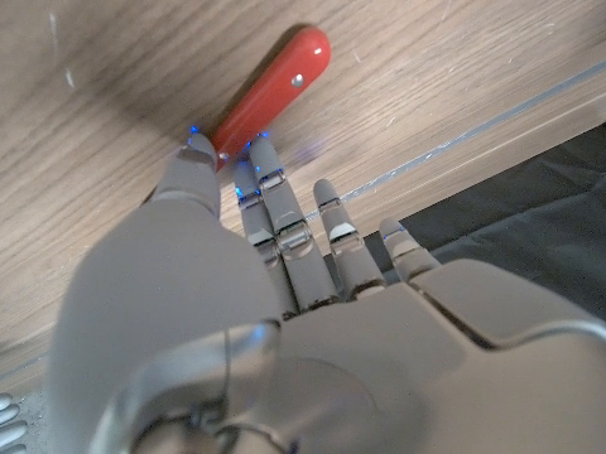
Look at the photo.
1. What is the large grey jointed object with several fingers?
It is a robotic hand.
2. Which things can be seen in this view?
robotic hand, red handle, wooden surface, dark fabric
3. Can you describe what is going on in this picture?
A grey robotic hand is reaching its fingertips toward a red-handled item on a wooden surface, with dark fabric off to the side.
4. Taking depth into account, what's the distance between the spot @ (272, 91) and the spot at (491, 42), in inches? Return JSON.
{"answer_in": 5.6}
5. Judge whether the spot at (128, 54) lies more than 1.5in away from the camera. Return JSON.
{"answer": true}
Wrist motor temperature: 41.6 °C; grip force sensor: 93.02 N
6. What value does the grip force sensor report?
93.02 N
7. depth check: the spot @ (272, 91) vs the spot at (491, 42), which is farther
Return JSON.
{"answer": "spot at (491, 42)"}
